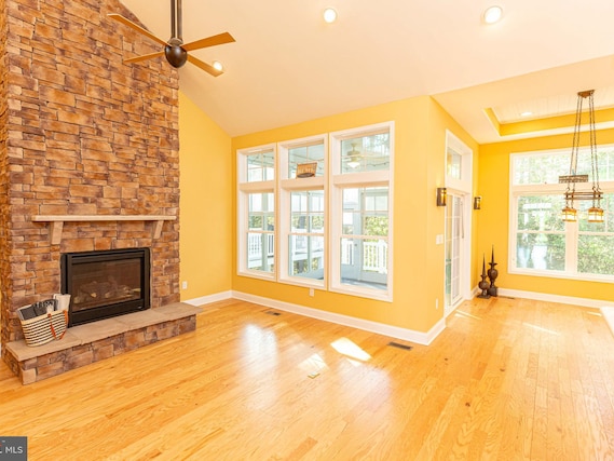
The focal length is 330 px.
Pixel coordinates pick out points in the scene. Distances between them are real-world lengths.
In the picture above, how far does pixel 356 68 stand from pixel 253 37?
123 cm

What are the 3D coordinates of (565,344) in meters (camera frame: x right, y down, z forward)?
(3.02, 1.34, 3.90)

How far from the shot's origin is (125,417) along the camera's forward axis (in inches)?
94.3

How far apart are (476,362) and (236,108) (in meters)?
4.59

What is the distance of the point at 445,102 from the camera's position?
3986mm

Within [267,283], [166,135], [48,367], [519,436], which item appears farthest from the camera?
[267,283]

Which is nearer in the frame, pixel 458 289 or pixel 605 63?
pixel 605 63

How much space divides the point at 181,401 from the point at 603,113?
6760 mm

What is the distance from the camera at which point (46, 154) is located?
3.24 metres

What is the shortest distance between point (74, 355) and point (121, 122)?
103 inches

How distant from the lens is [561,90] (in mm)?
3582

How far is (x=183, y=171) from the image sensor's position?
5027 millimetres

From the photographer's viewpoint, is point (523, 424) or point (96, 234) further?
point (96, 234)

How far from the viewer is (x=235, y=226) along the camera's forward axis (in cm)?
582

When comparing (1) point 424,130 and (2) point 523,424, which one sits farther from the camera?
(1) point 424,130

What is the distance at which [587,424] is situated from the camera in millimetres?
2409

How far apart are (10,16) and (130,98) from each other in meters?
1.19

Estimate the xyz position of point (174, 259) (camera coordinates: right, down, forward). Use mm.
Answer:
(-1821, 398, 4401)

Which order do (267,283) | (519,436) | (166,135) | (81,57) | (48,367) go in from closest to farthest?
(519,436) → (48,367) → (81,57) → (166,135) → (267,283)

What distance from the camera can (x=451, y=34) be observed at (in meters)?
3.03

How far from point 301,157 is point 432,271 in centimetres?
255

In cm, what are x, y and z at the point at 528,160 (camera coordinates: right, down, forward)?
(400, -127, 602)

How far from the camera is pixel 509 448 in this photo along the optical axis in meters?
2.16
